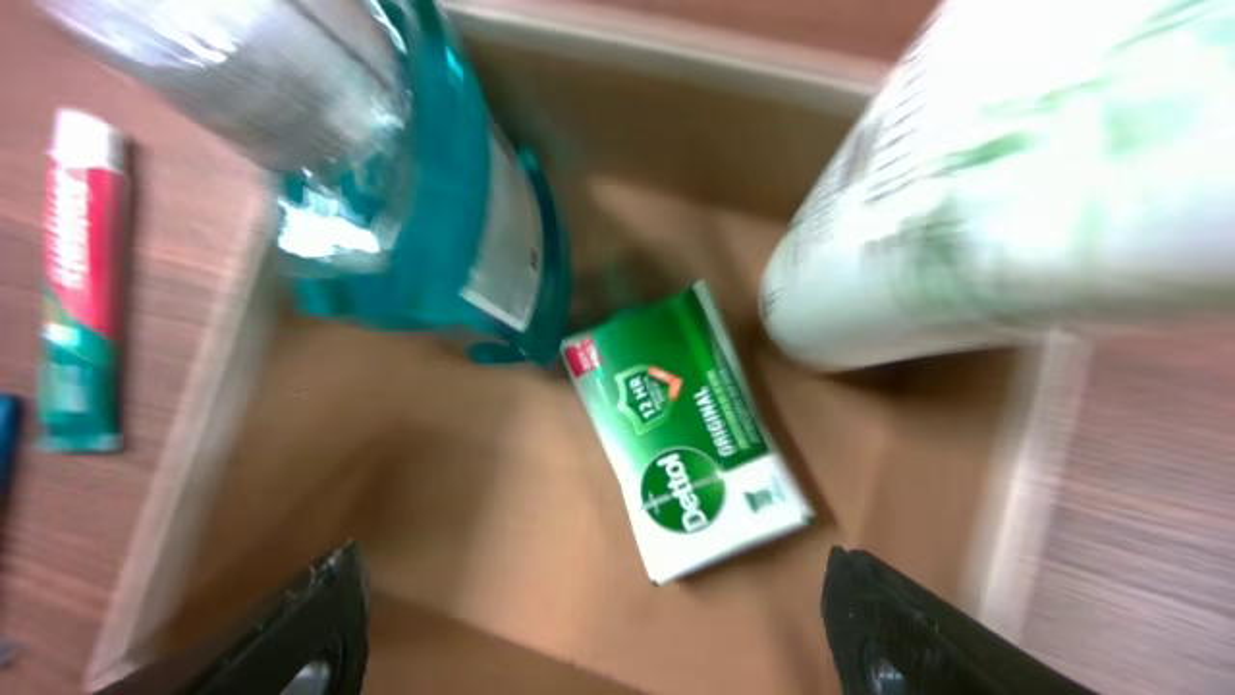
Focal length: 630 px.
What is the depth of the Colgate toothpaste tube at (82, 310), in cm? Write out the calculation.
True span: about 14.5 cm
Opposite edges: (79, 450), (87, 114)
Span in pixels = sqrt((87 - 79)^2 + (450 - 114)^2) = 336 px
Depth = focal length * true span / span in pixels = 630 * 14.5 / 336 = 27.2 cm
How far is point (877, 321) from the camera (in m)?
0.11
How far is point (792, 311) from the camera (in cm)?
16.3
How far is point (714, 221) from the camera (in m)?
0.24
